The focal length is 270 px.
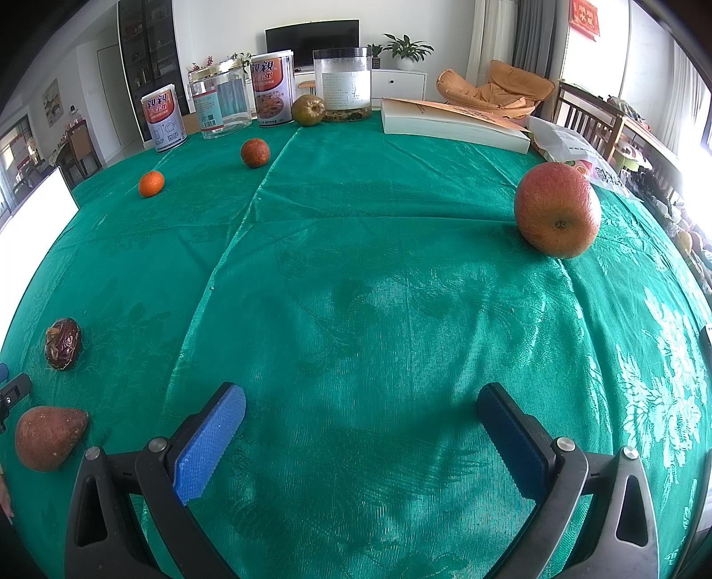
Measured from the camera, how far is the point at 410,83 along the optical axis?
183.7cm

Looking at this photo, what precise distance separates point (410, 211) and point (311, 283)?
93 mm

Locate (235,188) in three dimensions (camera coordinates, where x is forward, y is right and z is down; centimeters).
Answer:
(21.6, -11.5, -10.9)

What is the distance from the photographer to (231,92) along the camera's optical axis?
28.2cm

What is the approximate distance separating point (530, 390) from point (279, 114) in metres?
0.430

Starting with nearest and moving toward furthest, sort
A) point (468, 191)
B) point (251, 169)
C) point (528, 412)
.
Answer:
point (528, 412)
point (468, 191)
point (251, 169)

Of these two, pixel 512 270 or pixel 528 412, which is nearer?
pixel 528 412

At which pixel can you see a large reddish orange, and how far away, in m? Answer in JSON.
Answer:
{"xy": [556, 209], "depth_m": 0.130}

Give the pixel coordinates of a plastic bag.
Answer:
(574,152)

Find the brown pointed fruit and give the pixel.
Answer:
[49,437]

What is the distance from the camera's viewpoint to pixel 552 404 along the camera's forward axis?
0.104m

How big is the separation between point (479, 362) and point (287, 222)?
5.86 inches

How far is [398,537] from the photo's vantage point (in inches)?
2.99

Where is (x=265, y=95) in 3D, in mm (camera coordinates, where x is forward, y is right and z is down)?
(287, -134, -300)

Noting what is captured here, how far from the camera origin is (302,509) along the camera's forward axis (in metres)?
0.083

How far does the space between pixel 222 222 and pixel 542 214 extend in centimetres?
22.6

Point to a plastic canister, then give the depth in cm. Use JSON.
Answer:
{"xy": [343, 83], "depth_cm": 27.8}

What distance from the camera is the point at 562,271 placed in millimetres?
155

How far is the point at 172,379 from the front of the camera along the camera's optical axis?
0.112 meters

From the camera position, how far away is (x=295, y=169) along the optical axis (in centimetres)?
23.1

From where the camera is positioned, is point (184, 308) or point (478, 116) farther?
point (478, 116)

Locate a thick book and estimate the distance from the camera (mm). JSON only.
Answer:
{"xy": [450, 123], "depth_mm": 273}

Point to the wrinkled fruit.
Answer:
(63, 344)
